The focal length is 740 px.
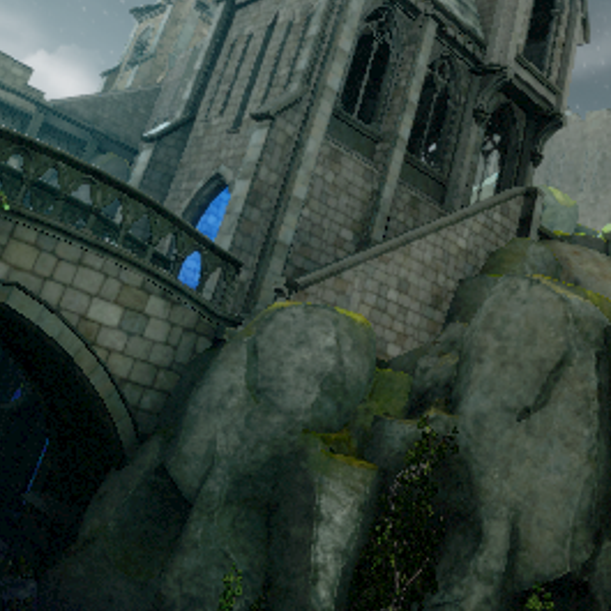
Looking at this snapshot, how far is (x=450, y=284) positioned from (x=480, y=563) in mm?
9965

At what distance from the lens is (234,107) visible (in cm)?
2408

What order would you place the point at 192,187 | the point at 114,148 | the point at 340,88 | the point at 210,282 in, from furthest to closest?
the point at 114,148 → the point at 192,187 → the point at 340,88 → the point at 210,282

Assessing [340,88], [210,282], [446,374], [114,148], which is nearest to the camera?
[446,374]

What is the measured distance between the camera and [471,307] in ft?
68.3

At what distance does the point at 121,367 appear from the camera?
14750mm

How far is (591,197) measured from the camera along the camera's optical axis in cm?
5781

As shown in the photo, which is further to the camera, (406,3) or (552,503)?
(406,3)

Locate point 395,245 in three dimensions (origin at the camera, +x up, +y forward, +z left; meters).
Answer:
(1.69, 19.73, -2.45)

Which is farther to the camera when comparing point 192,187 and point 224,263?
point 192,187

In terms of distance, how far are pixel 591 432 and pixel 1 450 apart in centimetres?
1485

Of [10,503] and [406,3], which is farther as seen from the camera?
[406,3]

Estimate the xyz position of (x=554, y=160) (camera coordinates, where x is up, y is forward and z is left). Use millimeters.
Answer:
(12649, 61612, -21792)

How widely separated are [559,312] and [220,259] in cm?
703

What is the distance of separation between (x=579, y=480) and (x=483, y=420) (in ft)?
6.10

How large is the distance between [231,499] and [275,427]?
1.32m

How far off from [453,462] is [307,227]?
9.19m

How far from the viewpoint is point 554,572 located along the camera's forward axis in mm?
12256

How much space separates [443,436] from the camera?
44.6ft

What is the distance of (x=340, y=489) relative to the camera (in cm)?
1289

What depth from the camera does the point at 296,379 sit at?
1414 centimetres

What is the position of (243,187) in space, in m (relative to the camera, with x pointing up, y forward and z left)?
(3.26, 19.88, 1.63)

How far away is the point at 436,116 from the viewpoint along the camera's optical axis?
30.3 m
